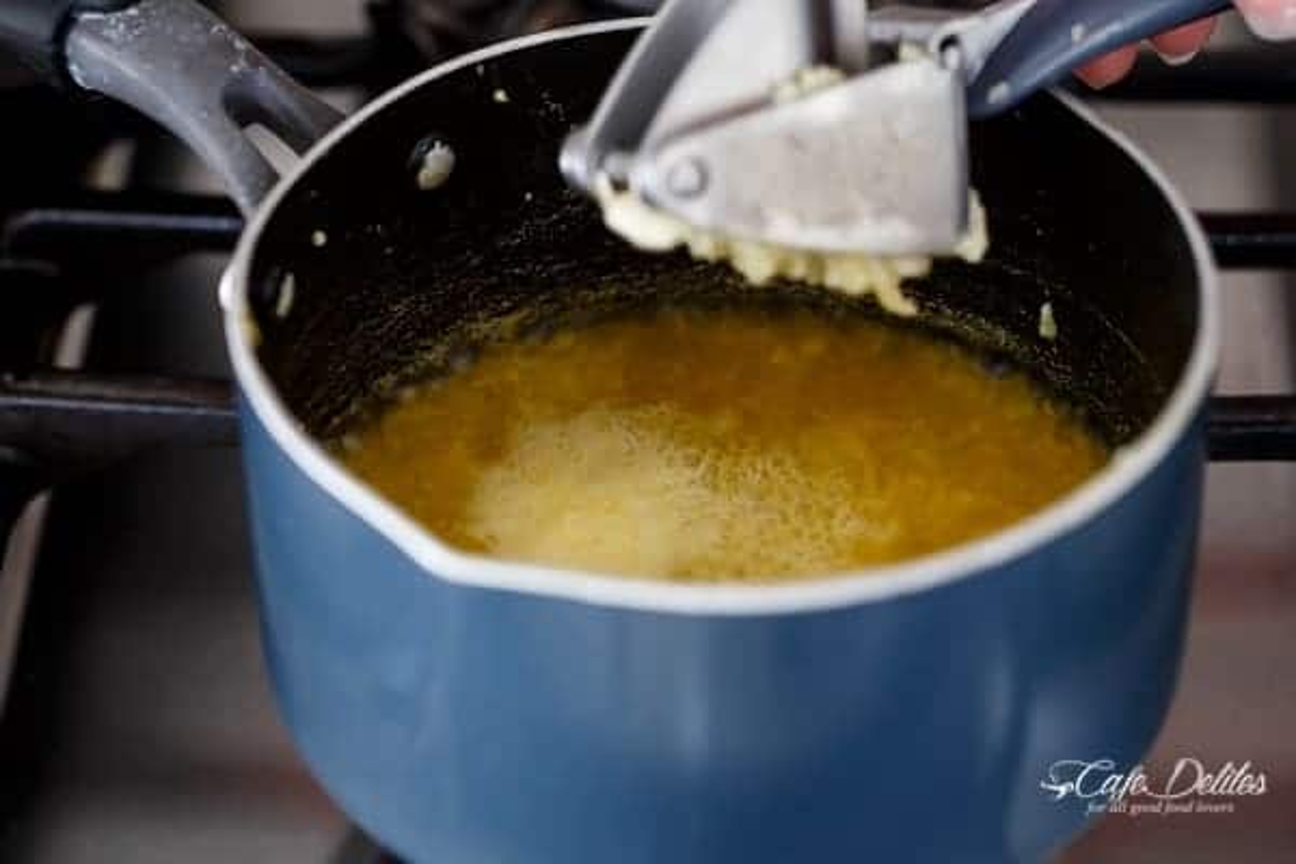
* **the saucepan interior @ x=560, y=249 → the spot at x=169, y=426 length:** 8 cm.
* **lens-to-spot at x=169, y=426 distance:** 50 cm.
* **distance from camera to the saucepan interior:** 53 cm.
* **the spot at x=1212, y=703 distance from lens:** 50 cm.
